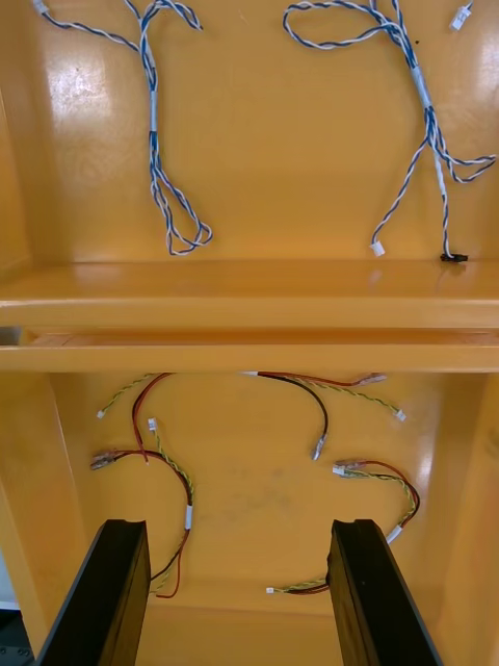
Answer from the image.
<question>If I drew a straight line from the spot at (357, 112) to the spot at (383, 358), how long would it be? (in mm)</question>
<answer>132 mm.</answer>
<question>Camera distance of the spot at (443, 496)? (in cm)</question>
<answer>30.5 cm.</answer>
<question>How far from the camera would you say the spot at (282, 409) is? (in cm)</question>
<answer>28.7 cm.</answer>
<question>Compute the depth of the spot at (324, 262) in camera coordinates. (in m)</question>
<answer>0.249 m.</answer>
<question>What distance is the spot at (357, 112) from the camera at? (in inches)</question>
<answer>8.6 in.</answer>
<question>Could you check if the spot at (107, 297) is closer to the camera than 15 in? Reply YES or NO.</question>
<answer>YES.</answer>
